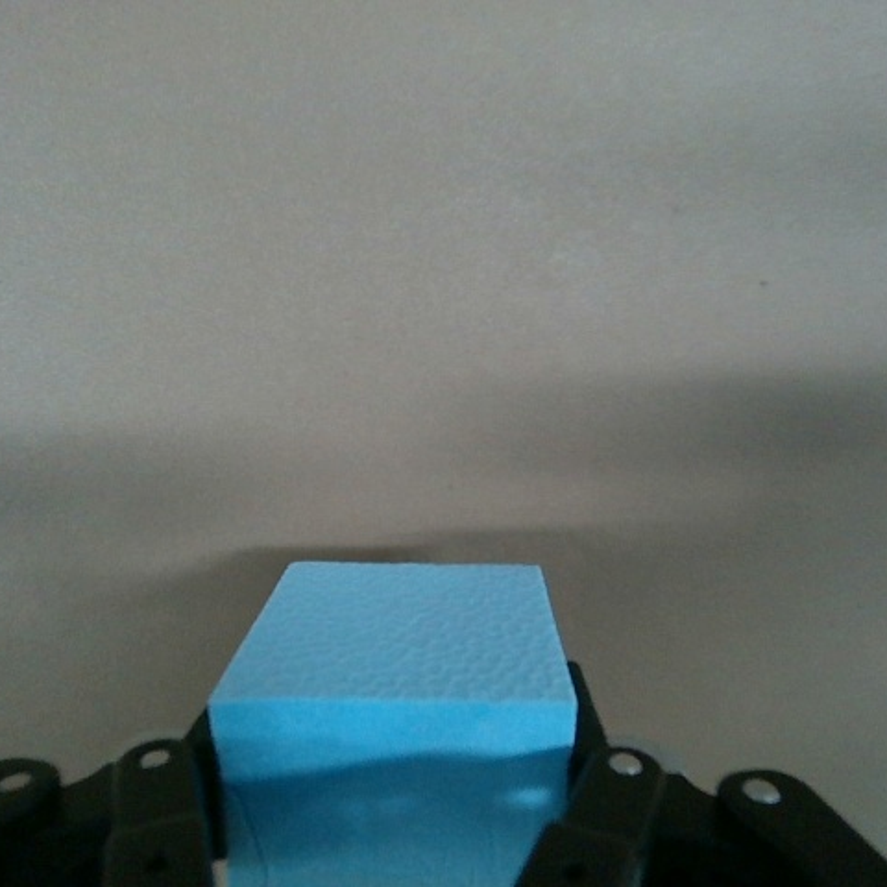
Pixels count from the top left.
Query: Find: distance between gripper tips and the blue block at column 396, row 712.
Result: about 49 mm
